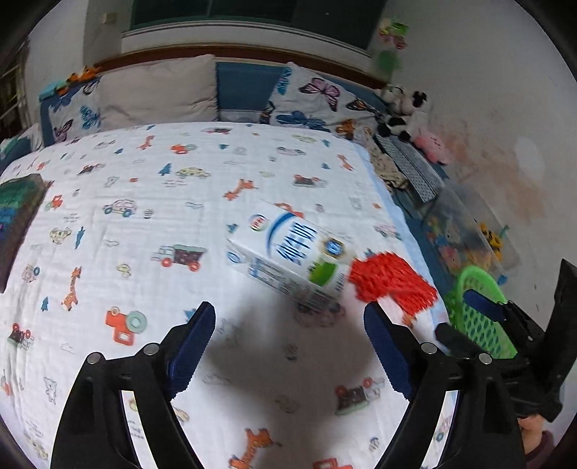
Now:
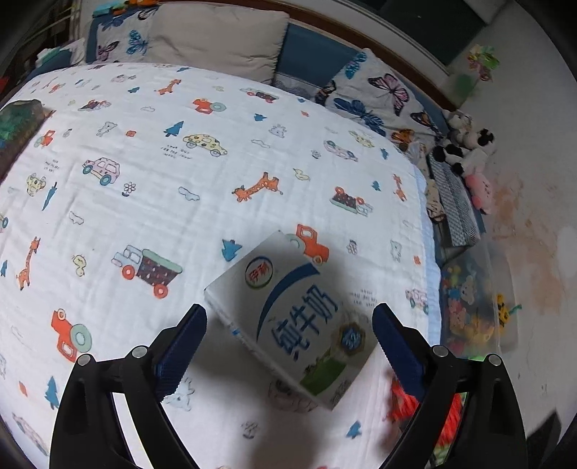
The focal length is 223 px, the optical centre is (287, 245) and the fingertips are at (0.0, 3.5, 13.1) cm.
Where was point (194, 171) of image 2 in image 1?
[192, 191]
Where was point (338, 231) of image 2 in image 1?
[305, 201]
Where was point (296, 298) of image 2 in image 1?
[286, 231]
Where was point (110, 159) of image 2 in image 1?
[125, 199]
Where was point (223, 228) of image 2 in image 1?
[225, 218]
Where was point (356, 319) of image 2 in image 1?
[333, 236]
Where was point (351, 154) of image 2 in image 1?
[299, 151]
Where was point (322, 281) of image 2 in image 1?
[300, 220]
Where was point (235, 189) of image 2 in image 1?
[225, 194]
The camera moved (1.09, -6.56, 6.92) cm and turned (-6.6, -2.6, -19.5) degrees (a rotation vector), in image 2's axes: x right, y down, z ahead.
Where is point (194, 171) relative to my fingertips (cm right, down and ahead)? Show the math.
In image 1: (192, 191)
Lens distortion: too large to triangulate
Estimated depth ≈ 18.7 cm
Right of the camera ≈ -8.7 cm
Down from the camera ≈ -6.9 cm
Offset = (right, down, depth) − fingertips = (-8.7, -6.9, 18.7) − (0.0, 3.5, 13.1) = (-8.7, -10.4, 5.6) cm
Between the fingers? no
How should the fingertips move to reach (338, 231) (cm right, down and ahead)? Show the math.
In image 1: (305, 201)
Lens distortion: small
Without the rotation = (305, 201) rotated by (6.6, 2.6, 19.5) degrees = (334, 184)
Shift in y = 184 − 231 = -47 px
Pixels from centre = 184 − 245 = -61 px
Depth = (focal length × move down − pixels from centre × move ahead) ÷ shift = (223 × (-6.56) − (-61) × 6.92) ÷ (-47) = (-1462.88 − (-422.12)) ÷ (-47) = -1040.76 ÷ (-47) = 22.1 cm
Right of the camera = (x − centre x) × depth ÷ focal length = (338 − 287) × 22.1 ÷ 223 = 5.1 cm
Down from the camera = (y − centre y) × depth ÷ focal length = (231 − 245) × 22.1 ÷ 223 = -1.4 cm
Offset = (right, down, depth) − fingertips = (5.1, -1.4, 22.1) − (0.0, 3.5, 13.1) = (5.1, -4.9, 9.0) cm
Between the fingers? no
